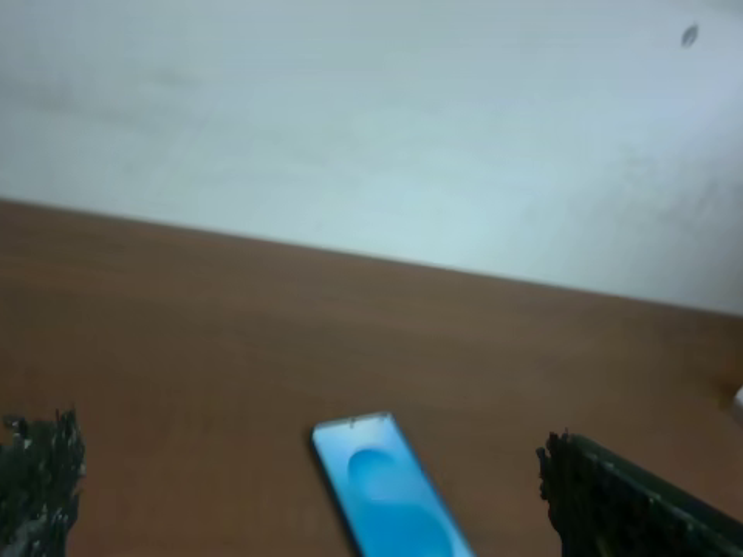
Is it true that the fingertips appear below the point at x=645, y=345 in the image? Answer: yes
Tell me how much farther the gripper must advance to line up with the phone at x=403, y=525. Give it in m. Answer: 0.162
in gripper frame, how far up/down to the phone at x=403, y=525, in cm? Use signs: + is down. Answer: 22.9
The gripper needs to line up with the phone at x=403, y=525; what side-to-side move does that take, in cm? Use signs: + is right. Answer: 5.5
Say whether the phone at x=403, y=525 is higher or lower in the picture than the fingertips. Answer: lower
